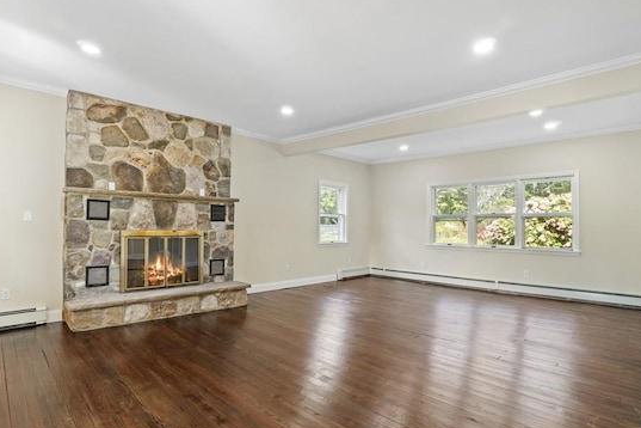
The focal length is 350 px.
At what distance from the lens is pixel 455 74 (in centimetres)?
375

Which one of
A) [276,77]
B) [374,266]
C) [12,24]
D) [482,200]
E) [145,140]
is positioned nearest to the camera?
[12,24]

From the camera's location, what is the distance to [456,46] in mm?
3182

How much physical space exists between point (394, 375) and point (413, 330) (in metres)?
1.39

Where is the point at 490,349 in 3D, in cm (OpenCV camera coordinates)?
(170, 137, 348)

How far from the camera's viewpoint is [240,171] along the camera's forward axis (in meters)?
6.05

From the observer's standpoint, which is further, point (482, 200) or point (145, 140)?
point (482, 200)

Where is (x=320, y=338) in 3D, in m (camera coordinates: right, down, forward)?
(0.00, 1.35, 3.70)

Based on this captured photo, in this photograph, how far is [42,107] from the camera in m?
4.17

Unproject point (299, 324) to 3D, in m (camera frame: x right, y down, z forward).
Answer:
(-0.27, 1.36, 4.22)

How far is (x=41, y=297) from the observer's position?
4061mm

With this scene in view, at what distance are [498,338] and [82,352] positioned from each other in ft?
13.9

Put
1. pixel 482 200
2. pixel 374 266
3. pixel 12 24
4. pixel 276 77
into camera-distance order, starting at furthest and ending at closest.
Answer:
pixel 374 266 → pixel 482 200 → pixel 276 77 → pixel 12 24

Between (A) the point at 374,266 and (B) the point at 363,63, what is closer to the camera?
(B) the point at 363,63

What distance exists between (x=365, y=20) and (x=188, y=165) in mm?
3546

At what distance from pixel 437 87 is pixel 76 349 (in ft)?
15.3

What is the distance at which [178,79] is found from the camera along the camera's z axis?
12.9ft

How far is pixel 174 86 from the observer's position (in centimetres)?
415

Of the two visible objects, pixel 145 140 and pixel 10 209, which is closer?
pixel 10 209

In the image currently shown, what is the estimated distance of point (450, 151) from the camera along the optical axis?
736cm

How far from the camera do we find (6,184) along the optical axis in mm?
3903

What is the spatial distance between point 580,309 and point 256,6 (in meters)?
5.95

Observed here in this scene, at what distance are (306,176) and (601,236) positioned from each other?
17.1 ft
